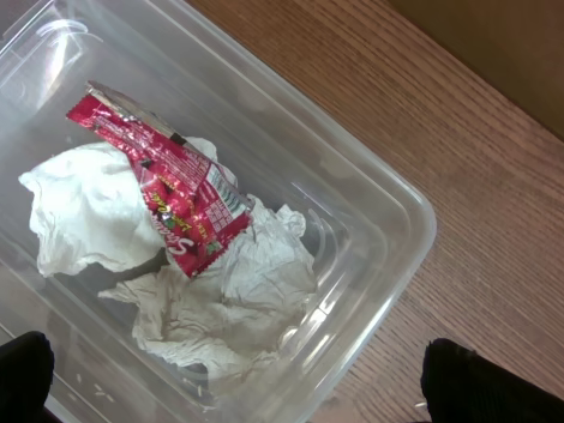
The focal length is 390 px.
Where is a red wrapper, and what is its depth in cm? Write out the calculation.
Pixel: (198, 207)
Edge pixels: (89, 85), (226, 248)
Apparent span = sqrt((226 - 89)**2 + (248 - 85)**2) = 213 px
True span ~ 13.1 cm
Distance = focal length * true span / apparent span = 390 * 13.1 / 213 = 24.0 cm
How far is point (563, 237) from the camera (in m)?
0.286
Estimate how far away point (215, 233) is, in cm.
24.1
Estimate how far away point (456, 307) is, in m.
0.281
